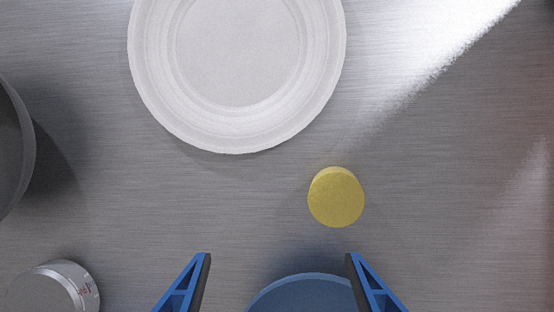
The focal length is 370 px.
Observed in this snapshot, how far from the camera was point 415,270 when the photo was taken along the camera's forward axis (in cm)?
34.4

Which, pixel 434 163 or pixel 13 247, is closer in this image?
pixel 434 163

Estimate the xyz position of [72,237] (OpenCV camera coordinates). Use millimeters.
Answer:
(-213, 84, 389)

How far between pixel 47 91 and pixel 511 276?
479 millimetres

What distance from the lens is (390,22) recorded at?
33.3 cm

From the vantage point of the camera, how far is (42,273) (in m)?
0.357

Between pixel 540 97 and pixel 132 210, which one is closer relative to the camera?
pixel 540 97

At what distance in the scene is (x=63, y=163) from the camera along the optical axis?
385 millimetres

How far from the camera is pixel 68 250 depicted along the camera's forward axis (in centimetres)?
39.0

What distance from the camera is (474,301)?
13.33 inches

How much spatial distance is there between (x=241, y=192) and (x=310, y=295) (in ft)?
0.385

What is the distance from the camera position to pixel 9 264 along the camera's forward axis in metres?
0.401

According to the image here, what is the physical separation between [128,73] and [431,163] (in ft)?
0.987

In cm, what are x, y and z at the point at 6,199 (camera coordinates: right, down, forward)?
(-27.3, 4.4, 37.7)

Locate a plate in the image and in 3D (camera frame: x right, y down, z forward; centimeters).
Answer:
[235, 68], at (-3.9, -8.2, 35.1)

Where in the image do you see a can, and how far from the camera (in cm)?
(53,289), 35.6 cm

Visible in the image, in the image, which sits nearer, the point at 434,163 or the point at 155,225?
the point at 434,163

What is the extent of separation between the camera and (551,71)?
0.318 meters

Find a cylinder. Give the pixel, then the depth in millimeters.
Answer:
(336, 198), 302 millimeters

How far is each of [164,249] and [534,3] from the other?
403 mm
